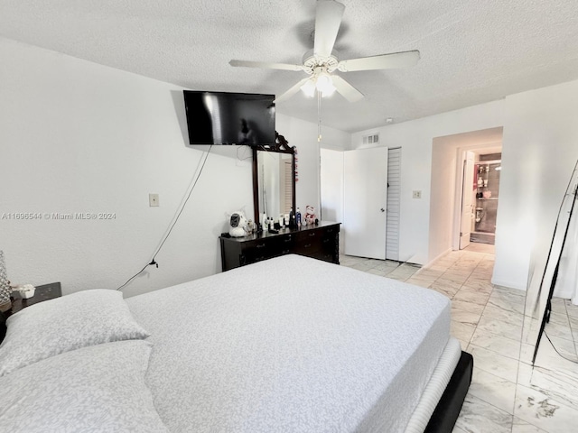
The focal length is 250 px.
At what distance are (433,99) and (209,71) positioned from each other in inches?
95.8

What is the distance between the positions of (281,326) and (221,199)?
189 cm

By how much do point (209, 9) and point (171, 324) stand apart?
1682 millimetres

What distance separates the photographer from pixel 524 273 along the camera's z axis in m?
2.86

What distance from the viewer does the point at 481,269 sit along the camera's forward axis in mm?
3662

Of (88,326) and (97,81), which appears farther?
(97,81)

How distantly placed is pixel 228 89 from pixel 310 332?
2371 mm

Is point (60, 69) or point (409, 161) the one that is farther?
point (409, 161)

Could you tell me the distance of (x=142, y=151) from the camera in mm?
2166

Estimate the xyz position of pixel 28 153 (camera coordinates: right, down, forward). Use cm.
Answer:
(-180, -43, 170)

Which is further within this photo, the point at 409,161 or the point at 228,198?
the point at 409,161

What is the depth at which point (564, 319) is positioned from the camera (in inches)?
88.5

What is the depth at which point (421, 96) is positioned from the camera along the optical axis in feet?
8.88

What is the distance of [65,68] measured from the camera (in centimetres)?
180

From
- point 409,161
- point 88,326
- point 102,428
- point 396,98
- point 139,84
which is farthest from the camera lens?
point 409,161

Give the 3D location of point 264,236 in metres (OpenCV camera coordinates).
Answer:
(-0.26, 0.22, 2.60)

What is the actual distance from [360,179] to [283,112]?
1.82 meters

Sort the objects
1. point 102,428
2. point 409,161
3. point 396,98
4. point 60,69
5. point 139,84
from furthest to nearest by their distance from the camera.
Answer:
point 409,161 > point 396,98 > point 139,84 > point 60,69 > point 102,428

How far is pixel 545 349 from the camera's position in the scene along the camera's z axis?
1.86 m

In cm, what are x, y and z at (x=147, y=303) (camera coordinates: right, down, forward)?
(-76, 47, 133)

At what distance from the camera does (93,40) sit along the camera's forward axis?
164 cm

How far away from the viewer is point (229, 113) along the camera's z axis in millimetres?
2371

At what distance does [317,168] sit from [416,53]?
96.8 inches
